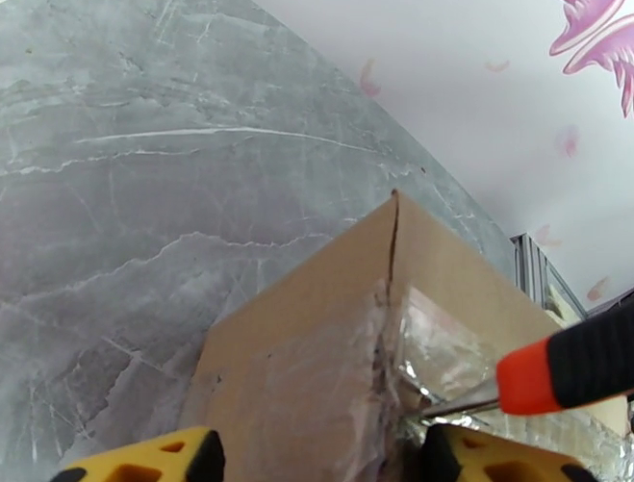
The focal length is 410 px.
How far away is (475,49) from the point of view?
49.4 cm

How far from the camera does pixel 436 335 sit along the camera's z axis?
99mm

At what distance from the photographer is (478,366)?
10.4 centimetres

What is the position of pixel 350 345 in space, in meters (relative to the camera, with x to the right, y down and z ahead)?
(0.008, 0.025, 0.096)

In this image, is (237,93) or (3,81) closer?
(3,81)

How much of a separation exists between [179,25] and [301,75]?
6.11 inches

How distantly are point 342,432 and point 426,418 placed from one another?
2.0 cm

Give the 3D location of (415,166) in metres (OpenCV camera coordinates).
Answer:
(0.124, -0.094, 0.498)

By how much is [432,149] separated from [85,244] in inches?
20.93

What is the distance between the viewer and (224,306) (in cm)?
25.7

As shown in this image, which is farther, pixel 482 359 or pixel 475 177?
pixel 475 177

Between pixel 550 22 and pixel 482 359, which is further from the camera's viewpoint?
pixel 550 22

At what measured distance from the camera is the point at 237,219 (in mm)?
296

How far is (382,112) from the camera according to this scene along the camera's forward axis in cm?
52.0

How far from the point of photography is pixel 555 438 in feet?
0.37

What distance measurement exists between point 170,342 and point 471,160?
21.20 inches

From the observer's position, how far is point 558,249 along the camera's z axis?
2.158 ft

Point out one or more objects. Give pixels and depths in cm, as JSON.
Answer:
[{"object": "cardboard box", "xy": [306, 366], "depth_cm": 11.0}]
